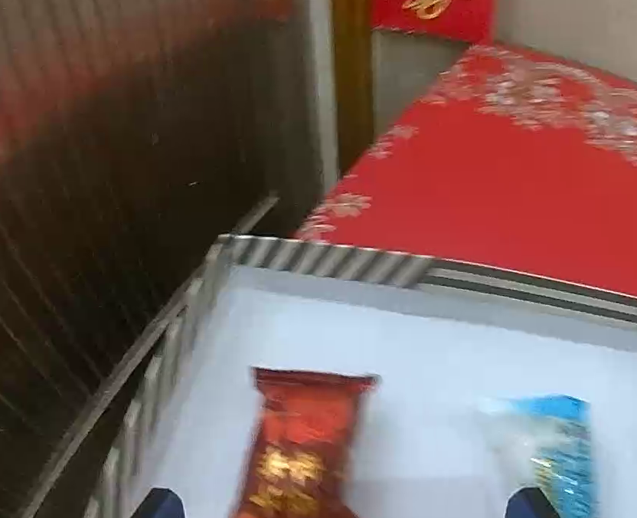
Tell me how far into the scene point (419, 313) sits, measured from the camera.
(A) 8.7 inches (B) 4.2 inches (C) 17.9 inches

(A) 8.7 inches

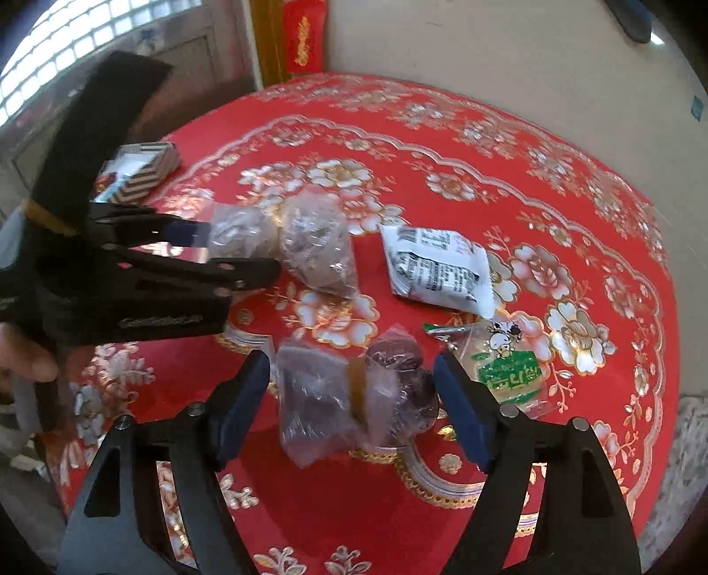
Tell me how far into the scene point (250, 116) sits, measured from the camera.
(A) 14.4 inches (B) 29.6 inches

(A) 14.4 inches

